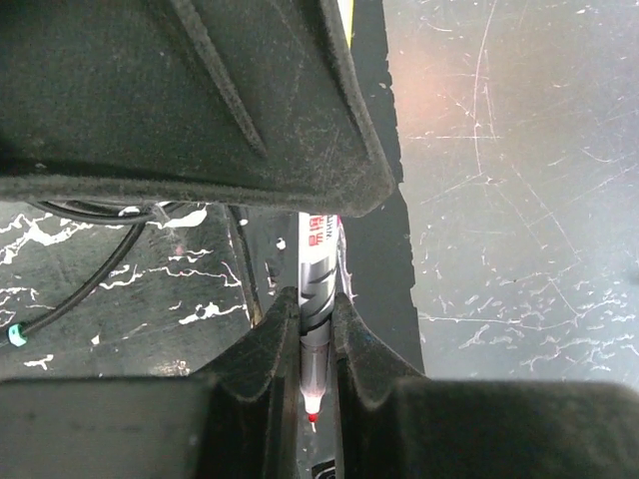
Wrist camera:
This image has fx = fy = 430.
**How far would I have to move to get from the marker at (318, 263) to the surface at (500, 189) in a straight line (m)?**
0.268

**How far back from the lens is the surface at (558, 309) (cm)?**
37.9

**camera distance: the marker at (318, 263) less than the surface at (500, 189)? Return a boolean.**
true

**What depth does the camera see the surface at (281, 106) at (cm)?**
8.1

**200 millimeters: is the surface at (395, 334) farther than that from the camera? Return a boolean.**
true

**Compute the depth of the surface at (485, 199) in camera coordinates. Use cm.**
33.1

